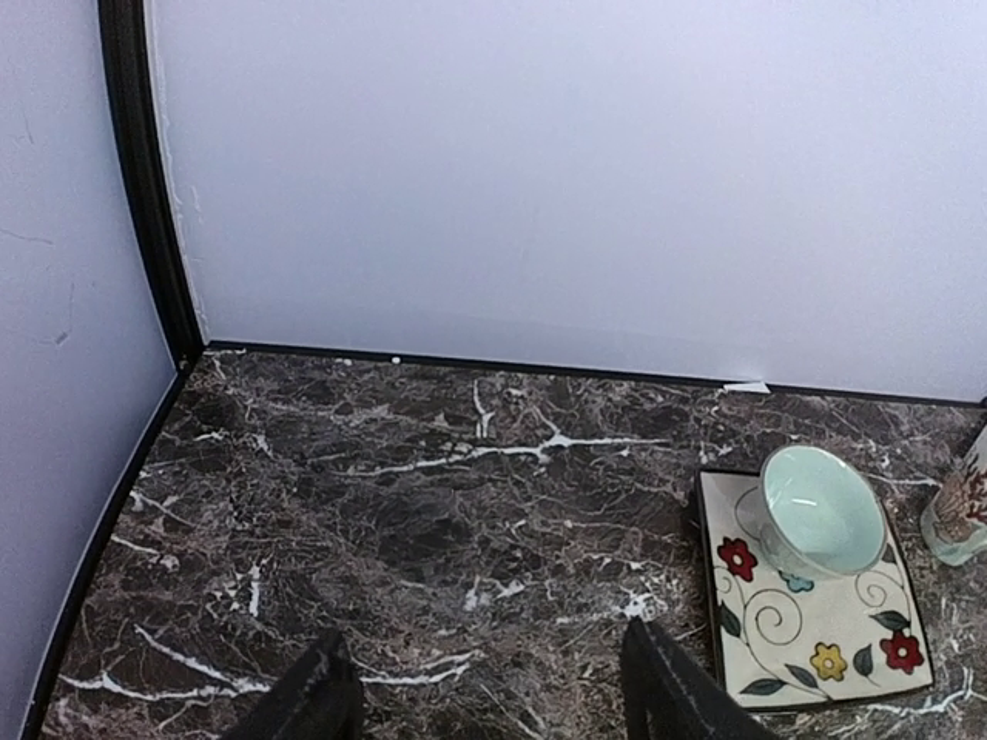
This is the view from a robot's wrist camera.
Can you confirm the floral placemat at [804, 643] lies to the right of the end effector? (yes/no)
Yes

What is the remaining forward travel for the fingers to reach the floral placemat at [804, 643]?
About 0.135 meters

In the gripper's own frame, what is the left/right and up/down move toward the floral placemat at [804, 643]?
Right: 0.234 meters and down: 0.218 meters

